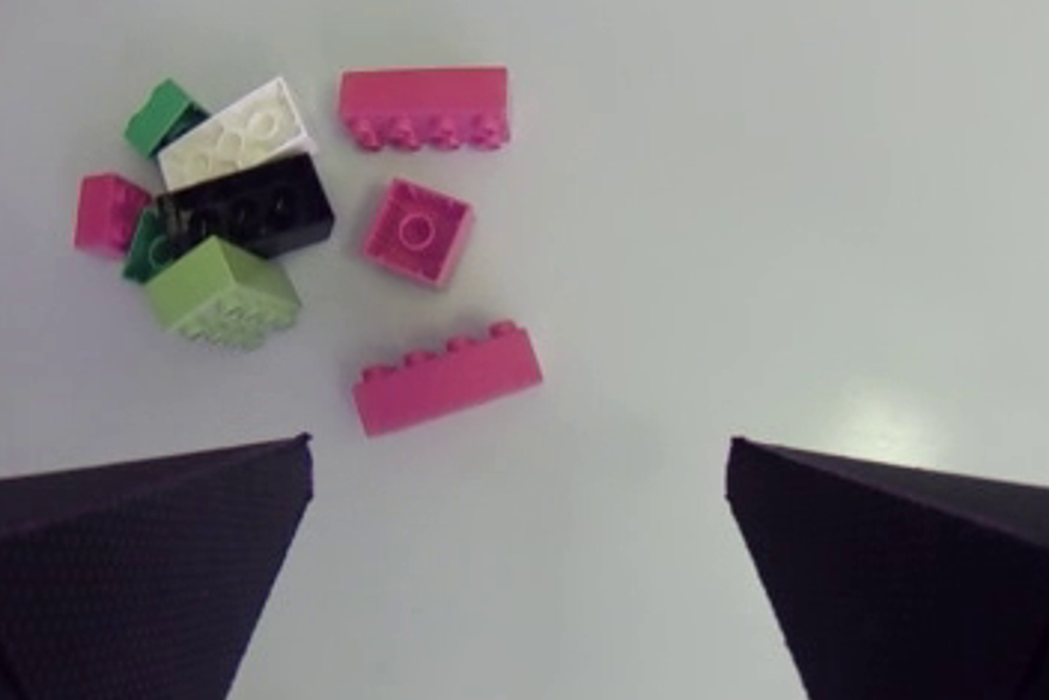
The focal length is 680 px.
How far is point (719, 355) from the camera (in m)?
0.252
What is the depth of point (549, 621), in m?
0.237
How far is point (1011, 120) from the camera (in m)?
0.262
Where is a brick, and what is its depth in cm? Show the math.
Position in the image: (448, 376)
Edge pixels: (358, 407), (533, 348)
Size in pixels = √((533 − 358)² + (407 − 348)²) = 185 px
Real size ≈ 6.3 cm
Depth = focal length × real size ÷ size in pixels = 680 × 6.3 ÷ 185 = 23.2 cm
